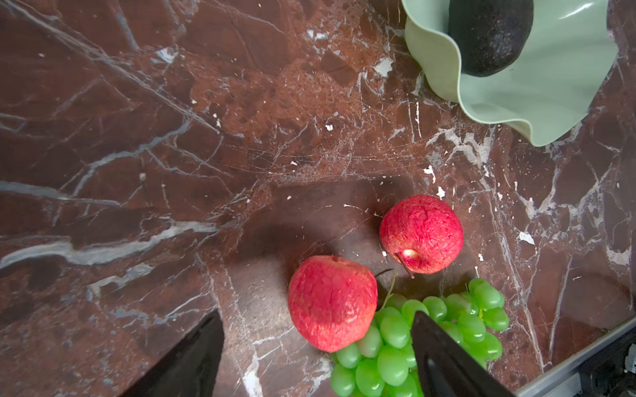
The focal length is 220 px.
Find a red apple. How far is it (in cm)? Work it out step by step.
Location: (332, 286)
Edge pixels: (289, 291), (373, 316)
Span in the image = √((373 − 289)² + (316 − 291)²) = 88 px
Physical span ≈ 5.3 cm
Depth = focal length × physical span / span in the image = 220 × 5.3 / 88 = 13.2 cm
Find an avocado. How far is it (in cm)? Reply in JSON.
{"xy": [489, 25], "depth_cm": 18.0}
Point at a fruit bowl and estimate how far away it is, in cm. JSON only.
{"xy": [537, 97], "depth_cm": 21.5}
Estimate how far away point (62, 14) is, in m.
0.137
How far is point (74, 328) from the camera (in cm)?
13.6
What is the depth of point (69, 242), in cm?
13.6
